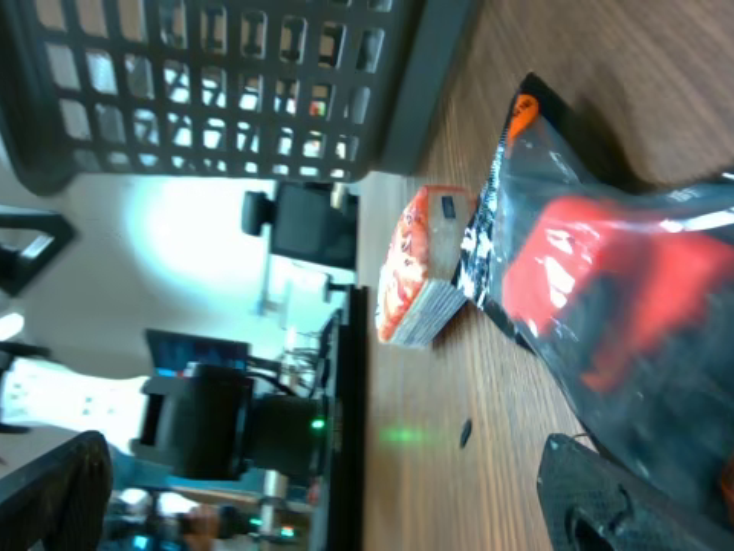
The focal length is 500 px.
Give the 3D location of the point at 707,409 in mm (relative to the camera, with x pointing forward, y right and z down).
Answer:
(88, 57, 23)

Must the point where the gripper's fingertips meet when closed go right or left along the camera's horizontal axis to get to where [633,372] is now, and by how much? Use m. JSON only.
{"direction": "right", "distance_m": 0.061}

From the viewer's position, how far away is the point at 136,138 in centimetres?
32.2

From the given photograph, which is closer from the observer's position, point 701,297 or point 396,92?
point 701,297

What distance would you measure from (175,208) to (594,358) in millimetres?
3174

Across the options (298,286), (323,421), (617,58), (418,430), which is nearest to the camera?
(617,58)

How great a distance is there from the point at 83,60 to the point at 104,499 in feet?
0.92

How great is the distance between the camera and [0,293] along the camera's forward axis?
0.800ft

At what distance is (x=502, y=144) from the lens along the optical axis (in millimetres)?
158

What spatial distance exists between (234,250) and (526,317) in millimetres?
3156

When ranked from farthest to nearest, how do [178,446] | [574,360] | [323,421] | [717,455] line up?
[323,421], [178,446], [574,360], [717,455]

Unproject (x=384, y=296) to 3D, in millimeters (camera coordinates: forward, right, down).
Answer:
(247, 8, 10)

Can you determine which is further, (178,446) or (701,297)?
(178,446)

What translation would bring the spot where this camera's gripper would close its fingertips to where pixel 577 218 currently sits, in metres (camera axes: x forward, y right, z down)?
(0.019, 0.054, -0.047)

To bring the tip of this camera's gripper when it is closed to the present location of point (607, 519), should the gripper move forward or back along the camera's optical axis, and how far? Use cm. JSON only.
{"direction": "back", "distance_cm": 1.8}

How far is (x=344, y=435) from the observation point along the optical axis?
1.282 ft

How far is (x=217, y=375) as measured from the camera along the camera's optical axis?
0.38m

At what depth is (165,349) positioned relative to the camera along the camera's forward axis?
1.61m

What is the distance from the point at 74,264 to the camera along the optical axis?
314.1 centimetres

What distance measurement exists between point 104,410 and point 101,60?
272mm

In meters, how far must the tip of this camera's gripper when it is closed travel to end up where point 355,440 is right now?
0.32

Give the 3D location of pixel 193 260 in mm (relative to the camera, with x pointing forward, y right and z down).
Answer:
(3174, -1142, -95)

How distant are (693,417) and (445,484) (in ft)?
0.47

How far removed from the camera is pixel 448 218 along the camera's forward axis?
22.1 centimetres

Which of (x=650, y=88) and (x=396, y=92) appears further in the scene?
(x=396, y=92)

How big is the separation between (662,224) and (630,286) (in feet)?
0.04

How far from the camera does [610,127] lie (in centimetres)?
14.0
